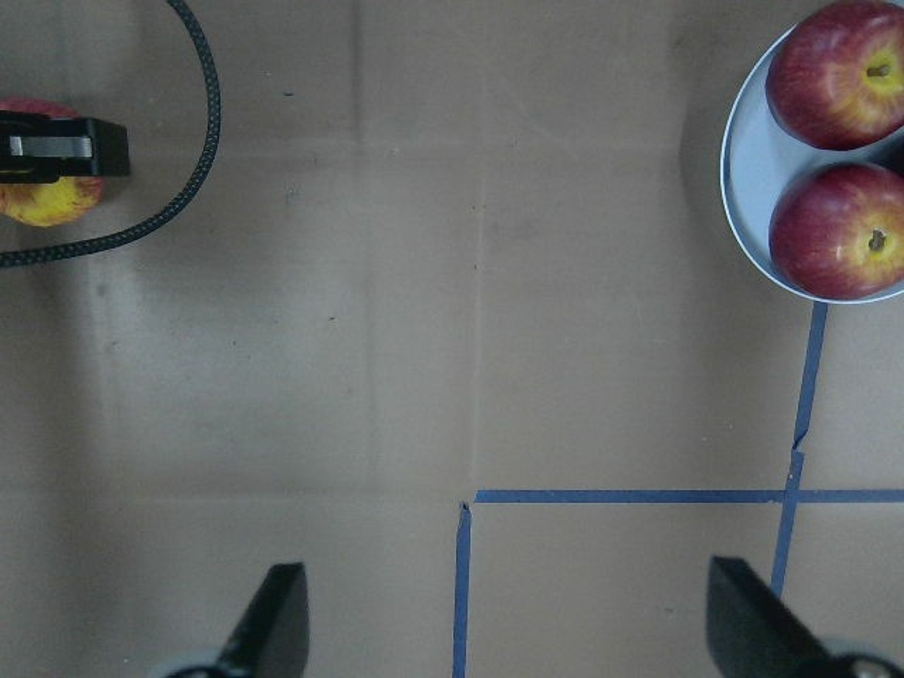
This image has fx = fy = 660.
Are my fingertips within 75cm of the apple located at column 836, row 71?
Yes.
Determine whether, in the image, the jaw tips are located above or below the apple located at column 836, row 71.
Below.
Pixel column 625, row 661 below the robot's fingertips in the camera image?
Yes.
